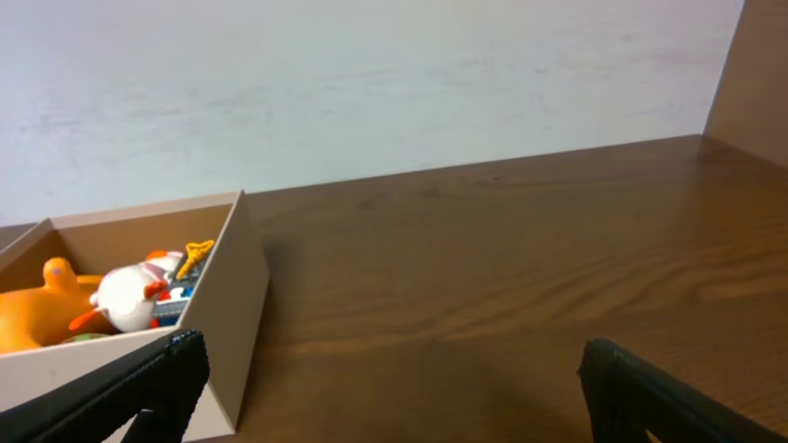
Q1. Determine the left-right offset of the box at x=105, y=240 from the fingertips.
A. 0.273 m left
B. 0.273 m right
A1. A. 0.273 m left

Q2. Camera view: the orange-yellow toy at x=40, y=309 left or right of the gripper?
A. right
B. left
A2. B. left

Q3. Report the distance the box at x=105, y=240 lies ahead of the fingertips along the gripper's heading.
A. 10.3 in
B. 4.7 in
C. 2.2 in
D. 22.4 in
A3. A. 10.3 in

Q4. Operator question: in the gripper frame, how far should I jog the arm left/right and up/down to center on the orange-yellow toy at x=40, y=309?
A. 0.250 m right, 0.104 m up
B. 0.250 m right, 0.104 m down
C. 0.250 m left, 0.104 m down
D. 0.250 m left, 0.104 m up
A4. C. 0.250 m left, 0.104 m down

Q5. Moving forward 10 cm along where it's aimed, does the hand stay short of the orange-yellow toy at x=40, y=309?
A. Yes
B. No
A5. A. Yes

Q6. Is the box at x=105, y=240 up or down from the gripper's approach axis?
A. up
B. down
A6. B. down

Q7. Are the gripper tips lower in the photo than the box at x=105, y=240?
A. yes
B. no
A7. A. yes

